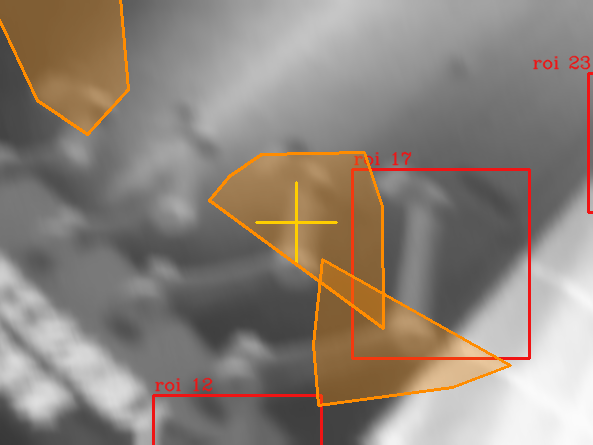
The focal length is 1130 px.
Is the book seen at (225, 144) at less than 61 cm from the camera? Yep.
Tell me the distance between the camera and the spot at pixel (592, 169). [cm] ~39.1 cm.
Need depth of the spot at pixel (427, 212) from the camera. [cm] ~37.3 cm.
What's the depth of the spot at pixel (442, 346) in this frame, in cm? ~35.7 cm.
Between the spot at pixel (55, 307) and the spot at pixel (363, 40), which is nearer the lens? The spot at pixel (55, 307).
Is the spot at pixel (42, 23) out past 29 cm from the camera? Yep.
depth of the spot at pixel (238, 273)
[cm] ~35.4 cm.
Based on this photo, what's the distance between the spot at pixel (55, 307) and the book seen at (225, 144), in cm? ~7.5 cm.
